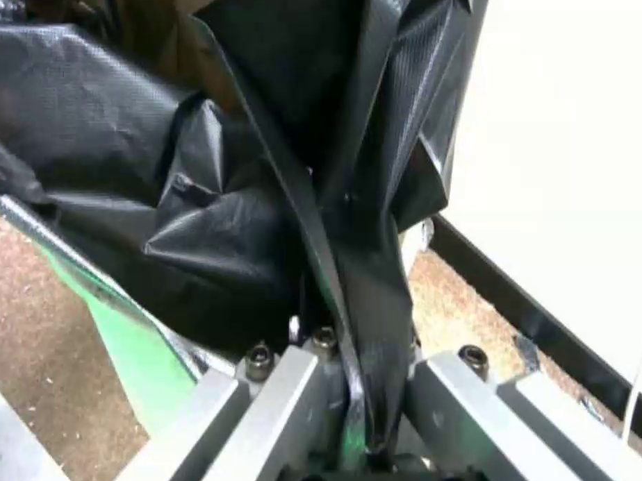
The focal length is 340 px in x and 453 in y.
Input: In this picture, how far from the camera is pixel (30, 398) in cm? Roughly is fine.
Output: 36
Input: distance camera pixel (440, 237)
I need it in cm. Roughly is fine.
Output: 62
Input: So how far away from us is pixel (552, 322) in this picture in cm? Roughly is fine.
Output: 57
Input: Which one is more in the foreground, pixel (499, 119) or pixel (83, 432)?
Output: pixel (83, 432)
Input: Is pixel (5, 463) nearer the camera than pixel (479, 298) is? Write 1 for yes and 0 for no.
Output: 1
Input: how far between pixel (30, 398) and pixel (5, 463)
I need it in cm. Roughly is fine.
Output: 5
